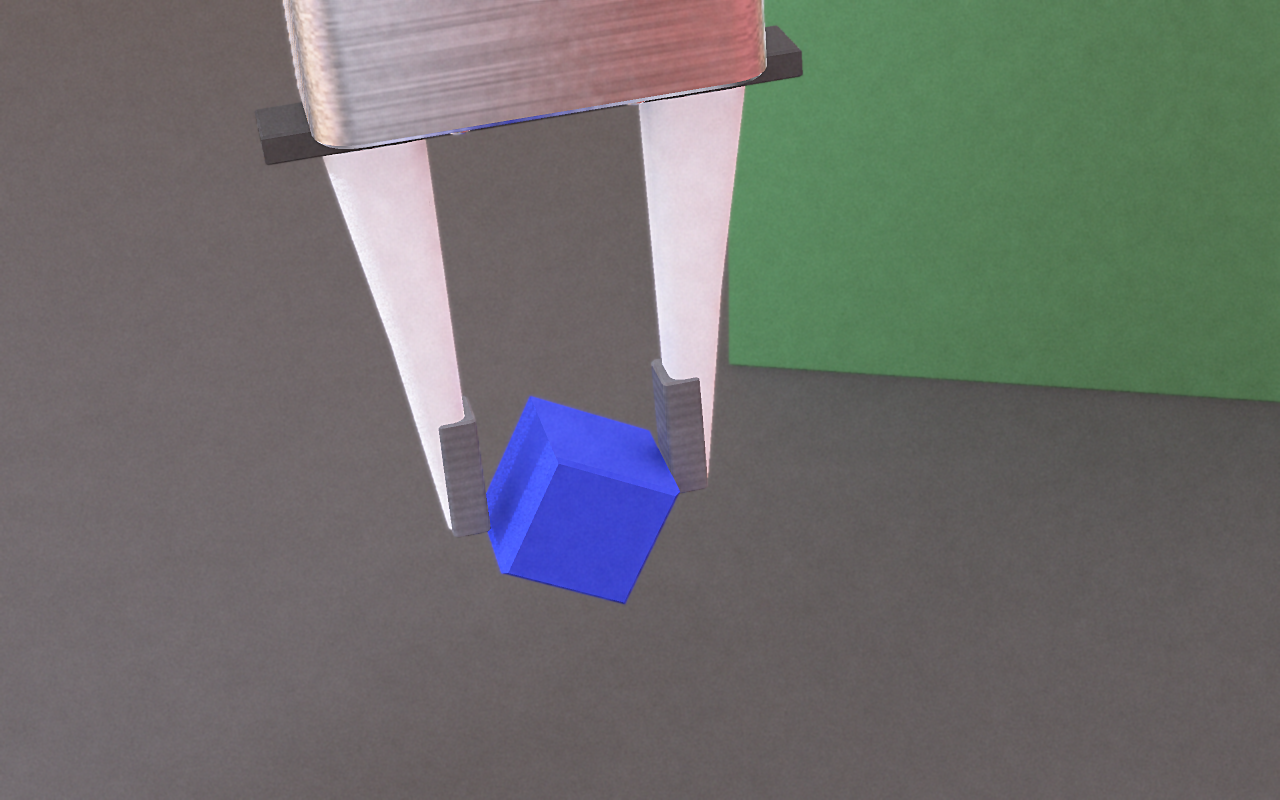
How much farther away does pixel <1065, 241> sit than the cube near <578, 501>?
A: 4.06 m
B: 1.56 m
C: 0.97 m
D: 2.52 m
-> B
Estimate, in the real 3D scene, the distance from pixel <38, 459> to pixel <13, 413>.
A: 0.64 m
B: 0.33 m
C: 0.18 m
D: 0.09 m
-> D
Say whether pixel <410, 95> sits closer to the lens than pixel <1271, 106> does.
A: Yes
B: No
-> A
Find the depth of pixel <623, 564>.
A: 0.45 m
B: 0.86 m
-> A
What is the Euclidean distance between the cube near <578, 501> and pixel <410, 95>?
A: 0.10 m
B: 0.17 m
C: 0.06 m
D: 0.04 m
-> A
Please report the distance between the lens and pixel <13, 413>.
A: 2.12 m
B: 4.12 m
-> A
How far away does pixel <239, 398> sit from the point where this was shot?
A: 1.02 m
B: 2.13 m
-> B
Give me the range from the camera to pixel <38, 459>.
A: 2.05 m
B: 1.13 m
-> A
